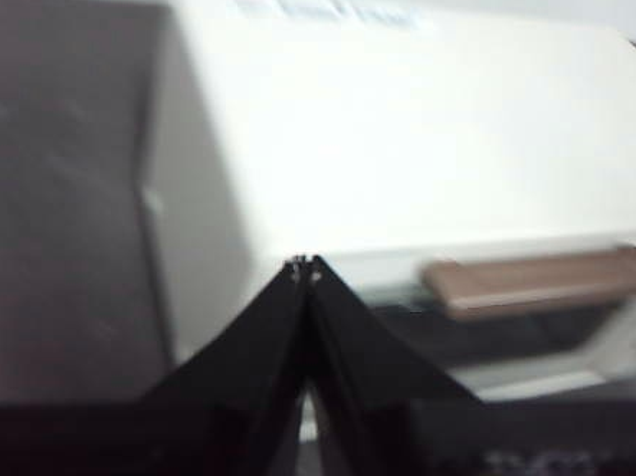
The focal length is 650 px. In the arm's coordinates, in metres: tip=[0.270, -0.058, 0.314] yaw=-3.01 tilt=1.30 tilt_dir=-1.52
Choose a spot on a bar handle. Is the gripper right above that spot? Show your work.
Bar handle: pixel (543, 279)
Going straight down, the gripper lands: below the image
Error right in the image ≈ 0.143 m
Error up in the image ≈ 0.128 m
Image right, in the arm's axes = (cos(yaw), sin(yaw)) = (cos(-3.01), sin(-3.01)) = (-0.991, -0.131)
Image up, in the arm's axes = (-sin(yaw), cos(yaw)) = (0.131, -0.991)
Move = error right · image right + error up · image up = 0.143 · (-0.991, -0.131) + 0.128 · (0.131, -0.991) = (-0.125, -0.146) m
Goal = tip + move = (0.270, -0.058) + (-0.125, -0.146) = (0.145, -0.204) m
Distance to move = √((-0.125)² + (-0.146)²) = 0.192 m
Lined up (within 0.02 m)? 0.192 ≥ 0.02, so no
